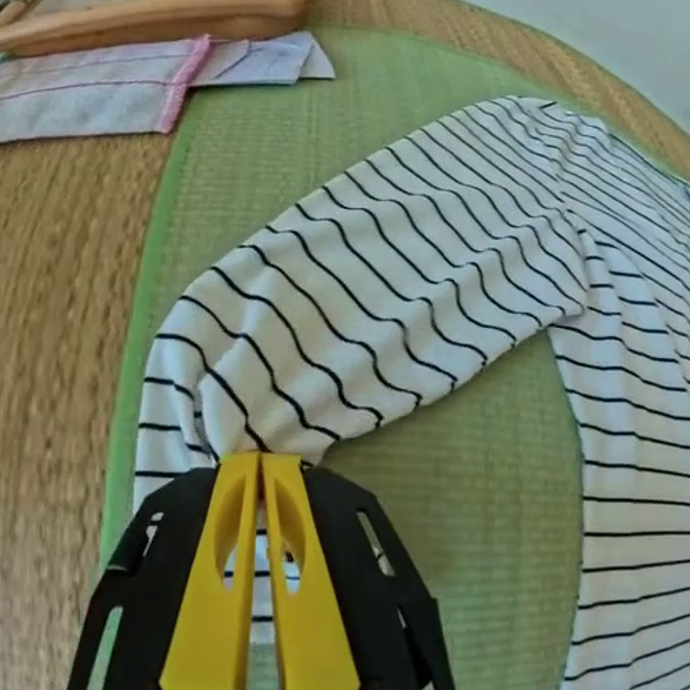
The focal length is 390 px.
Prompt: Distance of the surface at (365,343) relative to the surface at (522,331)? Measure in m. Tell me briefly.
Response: Going straight from the surface at (522,331) to the surface at (365,343) covers 0.109 metres.

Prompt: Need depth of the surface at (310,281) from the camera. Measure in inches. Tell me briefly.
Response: Measured from the camera, the surface at (310,281) is 9.1 inches away.

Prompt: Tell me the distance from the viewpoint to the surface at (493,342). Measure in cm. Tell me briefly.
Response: The surface at (493,342) is at a depth of 24.4 centimetres.

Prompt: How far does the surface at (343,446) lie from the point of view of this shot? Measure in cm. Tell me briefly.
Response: The surface at (343,446) lies at roughly 20.5 centimetres from the camera.

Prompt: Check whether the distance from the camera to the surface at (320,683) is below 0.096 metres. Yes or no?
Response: yes

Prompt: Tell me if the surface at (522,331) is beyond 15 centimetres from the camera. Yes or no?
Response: yes

